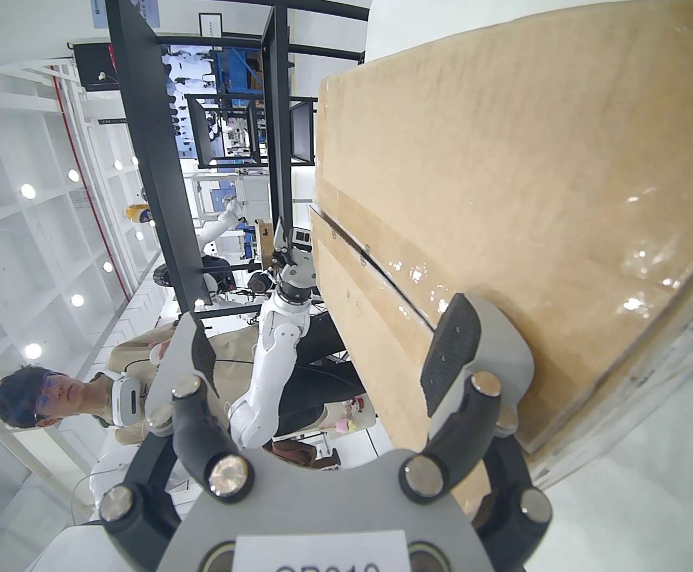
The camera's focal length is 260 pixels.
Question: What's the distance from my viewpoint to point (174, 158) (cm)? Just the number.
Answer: 73.7

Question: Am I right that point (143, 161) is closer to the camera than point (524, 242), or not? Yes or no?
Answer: no

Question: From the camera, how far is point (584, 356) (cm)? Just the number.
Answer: 6.9

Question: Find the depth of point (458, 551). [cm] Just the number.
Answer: 4.6

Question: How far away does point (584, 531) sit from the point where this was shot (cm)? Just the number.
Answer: 21.3

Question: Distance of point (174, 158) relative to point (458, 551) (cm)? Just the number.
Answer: 96.1

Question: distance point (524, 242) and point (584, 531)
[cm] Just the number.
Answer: 31.4

